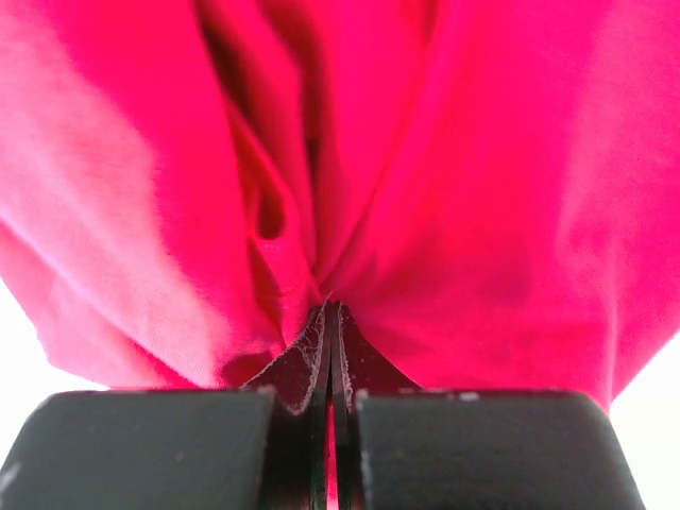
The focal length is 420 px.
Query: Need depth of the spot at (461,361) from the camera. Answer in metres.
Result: 0.140 m
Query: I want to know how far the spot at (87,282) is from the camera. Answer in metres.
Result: 0.138 m
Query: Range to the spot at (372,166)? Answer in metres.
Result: 0.119 m
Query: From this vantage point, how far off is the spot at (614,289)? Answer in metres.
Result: 0.122 m
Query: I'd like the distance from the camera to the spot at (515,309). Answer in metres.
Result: 0.131 m
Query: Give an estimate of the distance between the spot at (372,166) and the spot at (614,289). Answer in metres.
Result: 0.081 m
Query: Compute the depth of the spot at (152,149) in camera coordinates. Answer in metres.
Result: 0.117 m
